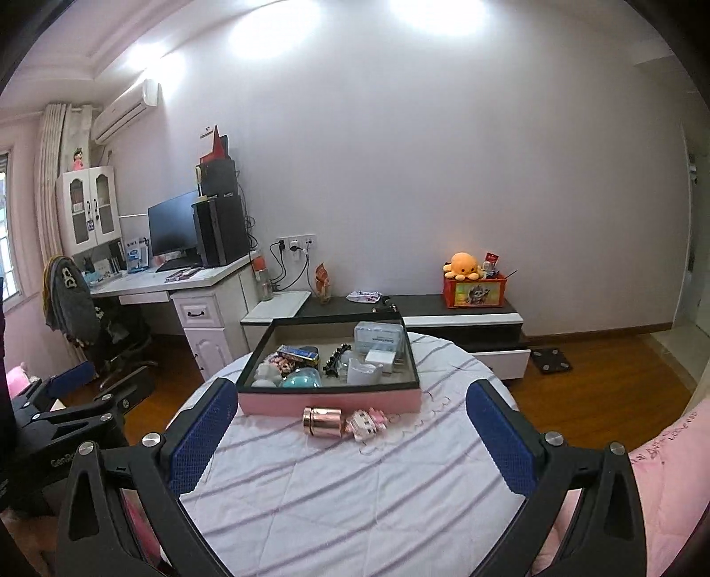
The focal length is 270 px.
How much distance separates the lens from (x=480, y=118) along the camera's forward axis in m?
1.14

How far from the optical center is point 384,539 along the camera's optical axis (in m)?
0.20

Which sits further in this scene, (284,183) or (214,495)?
(284,183)

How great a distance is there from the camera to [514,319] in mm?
1199

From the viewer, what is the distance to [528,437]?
64mm

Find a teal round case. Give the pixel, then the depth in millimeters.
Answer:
(302, 378), 411 millimeters

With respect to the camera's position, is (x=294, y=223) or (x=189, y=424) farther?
(x=294, y=223)

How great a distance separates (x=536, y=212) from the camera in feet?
4.25

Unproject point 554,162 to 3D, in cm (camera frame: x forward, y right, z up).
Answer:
(114.0, 123.4, 85.8)

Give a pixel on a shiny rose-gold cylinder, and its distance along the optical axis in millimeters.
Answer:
[323, 422], 343 millimeters

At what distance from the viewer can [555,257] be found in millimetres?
1368

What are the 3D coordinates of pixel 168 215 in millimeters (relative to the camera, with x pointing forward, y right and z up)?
(1479, -1215, 593)

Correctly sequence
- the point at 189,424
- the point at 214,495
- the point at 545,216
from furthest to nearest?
the point at 545,216 > the point at 214,495 > the point at 189,424

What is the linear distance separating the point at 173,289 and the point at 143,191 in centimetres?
117.2

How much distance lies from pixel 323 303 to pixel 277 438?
125.8cm

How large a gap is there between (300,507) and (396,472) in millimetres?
125

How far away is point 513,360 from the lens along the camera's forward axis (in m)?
1.23

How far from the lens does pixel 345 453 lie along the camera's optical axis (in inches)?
12.84

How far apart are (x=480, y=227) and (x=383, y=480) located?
1.48 meters
